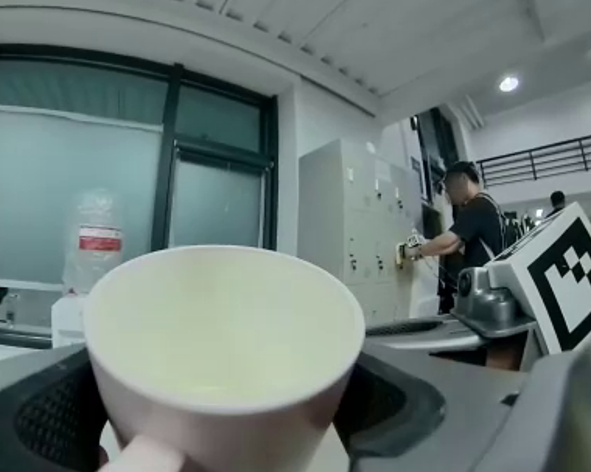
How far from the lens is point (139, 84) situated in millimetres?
1359

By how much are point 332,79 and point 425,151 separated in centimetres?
211.0

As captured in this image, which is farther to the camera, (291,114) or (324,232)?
(291,114)

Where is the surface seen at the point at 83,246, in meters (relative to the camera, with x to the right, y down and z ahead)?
(-0.805, 0.047, 0.662)

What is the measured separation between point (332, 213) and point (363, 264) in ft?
1.169

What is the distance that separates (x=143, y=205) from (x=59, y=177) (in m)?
0.600

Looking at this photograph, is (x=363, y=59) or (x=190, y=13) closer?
(x=190, y=13)

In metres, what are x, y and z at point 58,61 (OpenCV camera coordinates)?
(-1.629, -1.362, 0.889)

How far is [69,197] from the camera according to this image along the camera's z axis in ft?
3.262

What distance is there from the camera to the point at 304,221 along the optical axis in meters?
1.656

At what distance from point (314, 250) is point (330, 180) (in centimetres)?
44.9

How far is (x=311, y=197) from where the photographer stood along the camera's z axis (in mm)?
1612

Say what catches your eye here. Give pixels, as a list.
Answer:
- cup [224, 367]

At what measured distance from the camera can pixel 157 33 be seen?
1089mm

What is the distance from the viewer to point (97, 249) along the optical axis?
0.698m

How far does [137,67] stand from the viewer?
1263 mm

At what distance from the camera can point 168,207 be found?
1.368 metres
